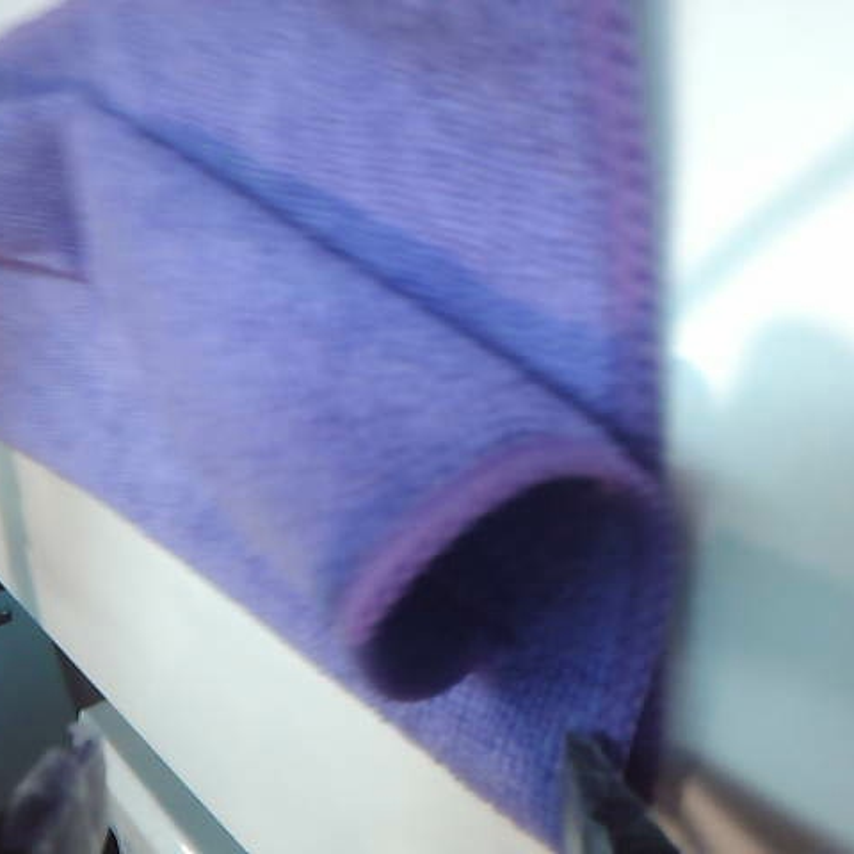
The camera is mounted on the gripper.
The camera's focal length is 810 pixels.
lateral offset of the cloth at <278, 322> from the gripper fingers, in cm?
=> Roughly 1.5 centimetres left for the cloth at <278, 322>.
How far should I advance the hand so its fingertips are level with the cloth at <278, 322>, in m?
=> 0.065 metres more.
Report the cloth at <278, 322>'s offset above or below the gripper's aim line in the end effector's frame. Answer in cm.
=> Move the gripper 2.4 centimetres up.
